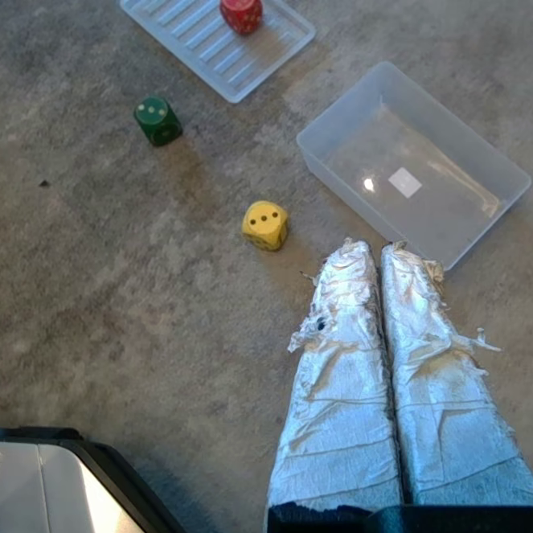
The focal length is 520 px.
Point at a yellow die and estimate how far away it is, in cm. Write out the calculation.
Pixel: (265, 223)
Opposite edges: (244, 214), (287, 235)
Apparent size = sqrt((287 - 244)^2 + (235 - 214)^2) = 48 px
Physical size: about 6.2 cm
Distance = focal length * physical size / apparent size = 520 * 6.2 / 48 = 67.2 cm
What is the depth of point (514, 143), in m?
0.758
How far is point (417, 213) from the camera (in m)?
0.727
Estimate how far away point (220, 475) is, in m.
0.640
